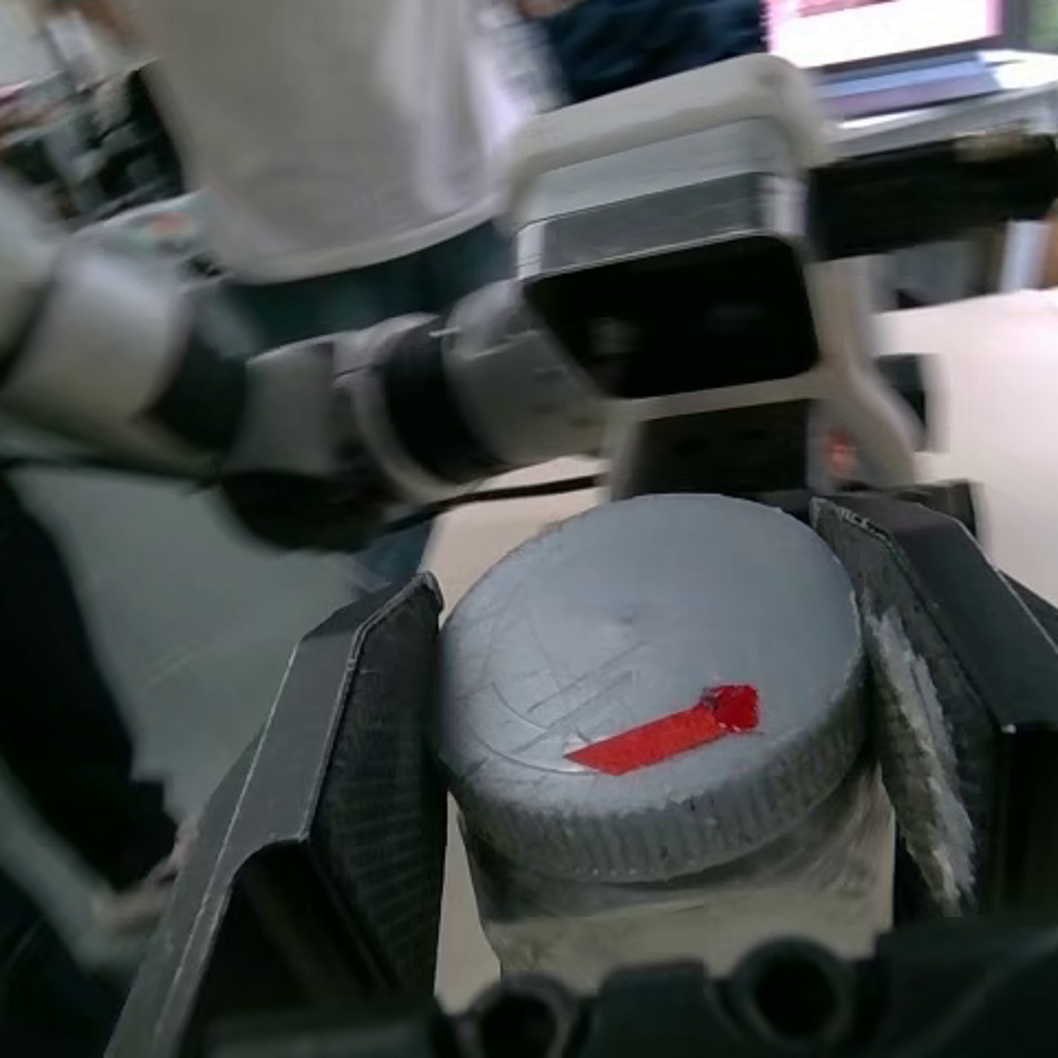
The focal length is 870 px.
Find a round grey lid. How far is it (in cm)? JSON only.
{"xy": [598, 655], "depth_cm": 8.7}
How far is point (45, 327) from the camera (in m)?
0.254
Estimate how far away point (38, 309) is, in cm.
25.2
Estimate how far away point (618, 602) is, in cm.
9.3
